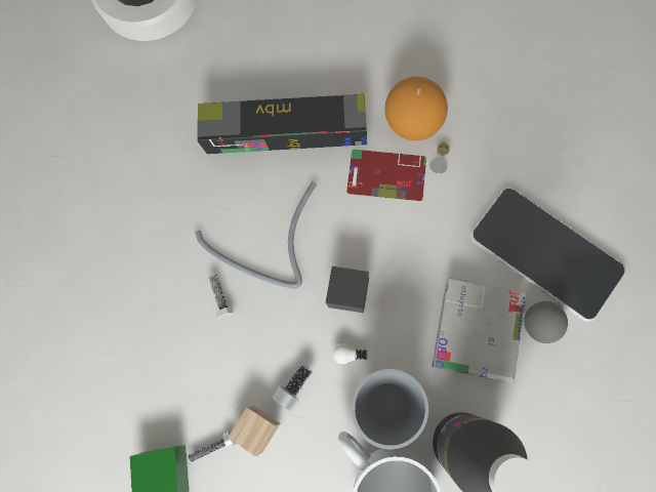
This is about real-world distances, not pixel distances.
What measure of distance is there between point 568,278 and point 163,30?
54.5 centimetres

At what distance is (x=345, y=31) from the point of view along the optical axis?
677 millimetres

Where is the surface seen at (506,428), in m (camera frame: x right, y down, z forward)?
(0.138, 0.142, 0.422)

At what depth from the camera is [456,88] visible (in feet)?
2.12

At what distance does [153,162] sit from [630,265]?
545mm

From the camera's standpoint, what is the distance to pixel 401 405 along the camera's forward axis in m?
0.56

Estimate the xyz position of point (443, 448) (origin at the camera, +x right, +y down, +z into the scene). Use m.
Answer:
(0.099, 0.173, 0.470)

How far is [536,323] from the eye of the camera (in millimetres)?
540

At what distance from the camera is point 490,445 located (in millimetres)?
391

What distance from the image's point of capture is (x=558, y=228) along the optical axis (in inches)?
23.22

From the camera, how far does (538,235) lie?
590mm

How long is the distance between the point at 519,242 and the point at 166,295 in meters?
0.39

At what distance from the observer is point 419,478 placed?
0.55 m

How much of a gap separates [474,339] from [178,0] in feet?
1.67

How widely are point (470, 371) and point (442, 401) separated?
4.6 centimetres

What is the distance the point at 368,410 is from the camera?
0.56 metres

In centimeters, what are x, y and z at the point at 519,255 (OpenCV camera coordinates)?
(20.6, 1.1, 58.6)
